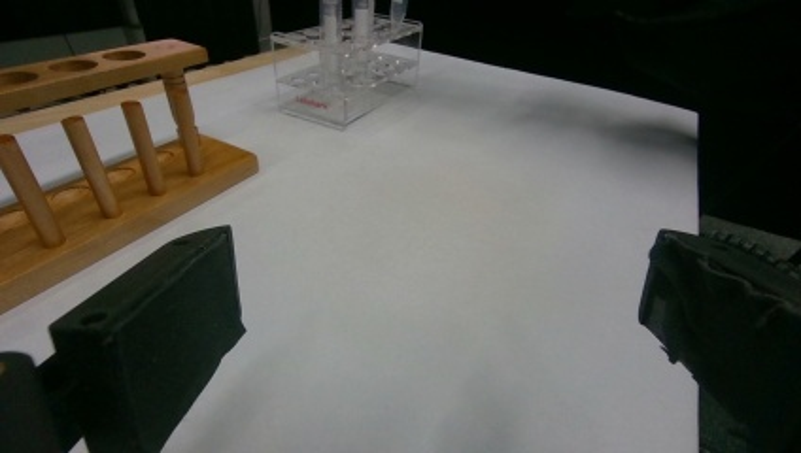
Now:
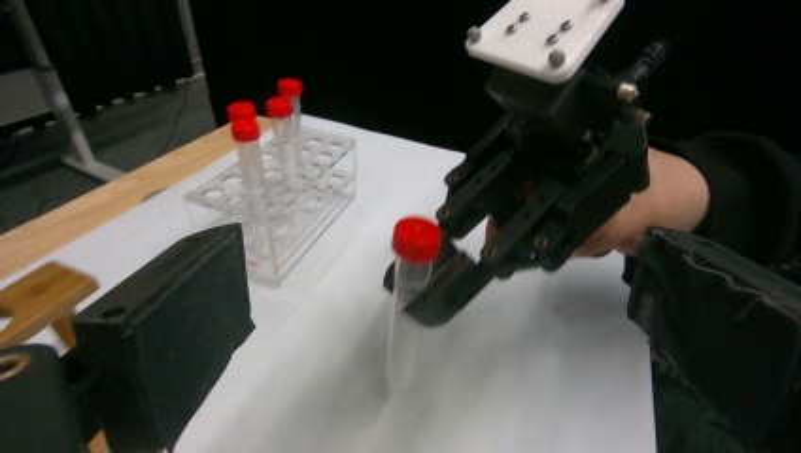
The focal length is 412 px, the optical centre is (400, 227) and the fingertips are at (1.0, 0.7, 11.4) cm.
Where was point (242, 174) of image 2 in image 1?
[321, 23]
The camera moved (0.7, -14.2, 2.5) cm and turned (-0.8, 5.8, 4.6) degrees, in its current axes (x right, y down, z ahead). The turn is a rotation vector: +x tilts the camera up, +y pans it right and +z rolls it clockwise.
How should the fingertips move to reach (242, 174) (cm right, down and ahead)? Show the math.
Match in image 1: (321, 23)
Lens distortion: small
With the camera's turn undone = (321, 23) rotated by (0.8, -5.8, -4.6) degrees = (259, 19)
Disparity in y = 19 − 174 = -155 px
Pixels from centre = 19 − 227 = -208 px
Depth = (focal length × move down − pixels from centre × move ahead) / disparity = (412 × (-14.2) − (-208) × 2.5) / (-155) = (-5850.4 − (-520)) / (-155) = -5330.4 / (-155) = 34.4 cm
Right of the camera = (x − centre x) × depth / focal length = (242 − 400) × 34.4 / 412 = -13.2 cm
Down from the camera = (y − centre y) × depth / focal length = (174 − 227) × 34.4 / 412 = -4.4 cm
Offset = (right, down, depth) − fingertips = (-13.2, -4.4, 34.4) − (1.0, 0.7, 11.4) = (-14.2, -5.1, 23.0) cm
Would closing now pinch that exact spot? no
